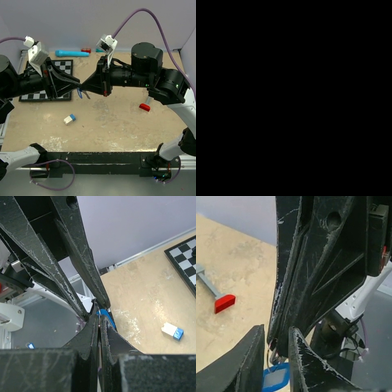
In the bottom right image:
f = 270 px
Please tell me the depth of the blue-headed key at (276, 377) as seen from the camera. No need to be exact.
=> 7 inches, roughly.
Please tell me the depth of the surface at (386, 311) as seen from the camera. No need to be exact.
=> 35 inches, roughly.
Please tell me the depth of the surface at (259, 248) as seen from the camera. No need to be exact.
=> 36 inches, roughly.
